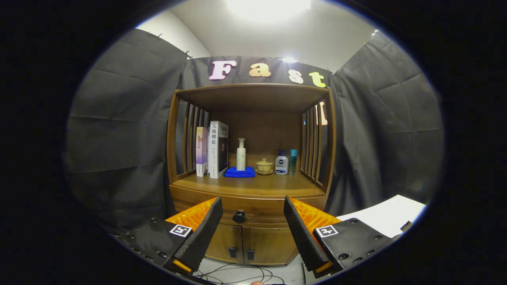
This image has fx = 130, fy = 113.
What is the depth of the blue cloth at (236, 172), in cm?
56.9
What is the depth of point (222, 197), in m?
0.359
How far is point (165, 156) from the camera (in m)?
0.820
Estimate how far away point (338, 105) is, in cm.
118.1
